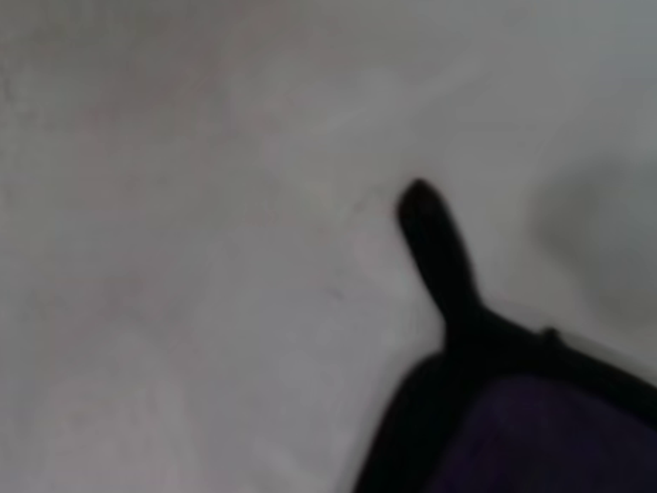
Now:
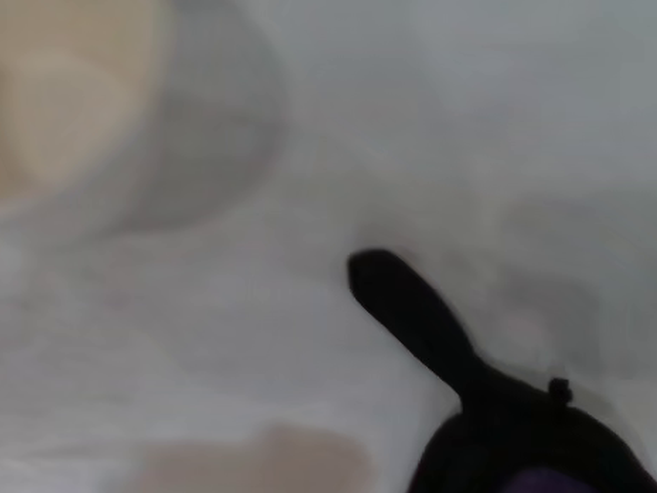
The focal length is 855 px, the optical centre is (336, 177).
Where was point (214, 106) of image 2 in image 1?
out of view
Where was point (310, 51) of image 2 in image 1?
out of view
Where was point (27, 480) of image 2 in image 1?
out of view
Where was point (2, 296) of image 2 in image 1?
out of view
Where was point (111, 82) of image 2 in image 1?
out of view
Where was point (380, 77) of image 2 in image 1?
out of view
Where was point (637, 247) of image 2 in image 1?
out of view
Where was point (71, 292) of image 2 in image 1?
out of view
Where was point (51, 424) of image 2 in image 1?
out of view
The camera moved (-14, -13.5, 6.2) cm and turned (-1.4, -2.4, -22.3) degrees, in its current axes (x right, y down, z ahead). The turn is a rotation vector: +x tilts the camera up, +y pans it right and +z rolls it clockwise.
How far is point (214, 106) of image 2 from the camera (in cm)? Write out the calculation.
Same point in image 1: out of view, so can't triangulate
Estimated depth ≈ 24.4 cm
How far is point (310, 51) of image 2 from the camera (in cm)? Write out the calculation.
Same point in image 1: out of view, so can't triangulate
Estimated depth ≈ 25.1 cm
